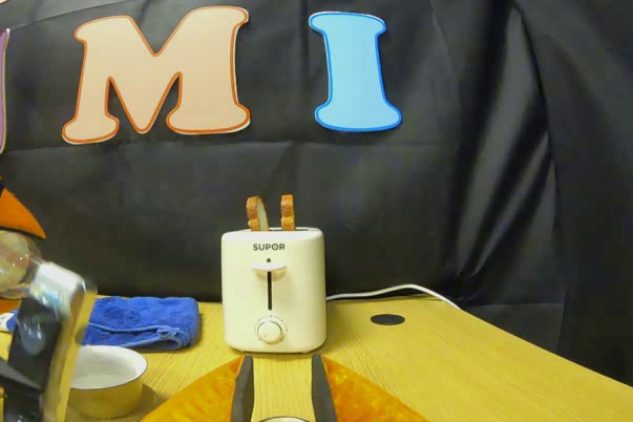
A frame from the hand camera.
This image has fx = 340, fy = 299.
Counting pixel columns from the left edge, does the blue towel at 133,323 come after the middle column?
(a) no
(b) yes
Answer: (a)
If the camera pans right, will the blue towel at 133,323 drift toward the middle of the frame?
(a) no
(b) yes
Answer: (a)
